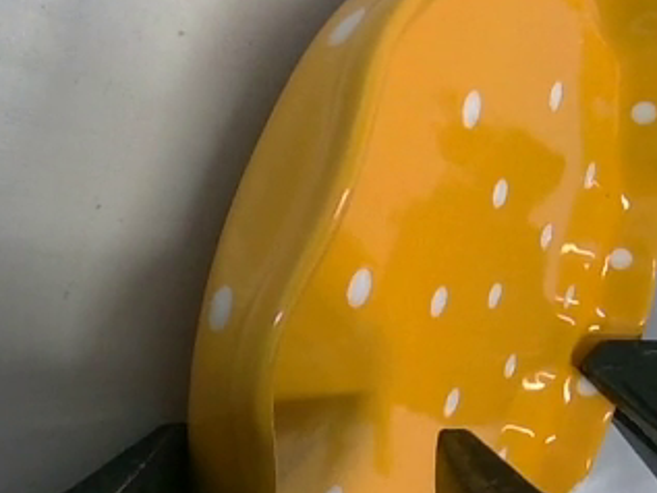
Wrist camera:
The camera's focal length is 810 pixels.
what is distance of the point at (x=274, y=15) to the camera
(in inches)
5.5 in
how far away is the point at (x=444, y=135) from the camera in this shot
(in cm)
16.8 cm
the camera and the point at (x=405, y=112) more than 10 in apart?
no
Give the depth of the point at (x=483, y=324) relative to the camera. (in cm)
20.3 cm
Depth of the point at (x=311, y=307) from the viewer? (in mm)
149 mm
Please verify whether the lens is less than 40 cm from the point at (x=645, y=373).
yes
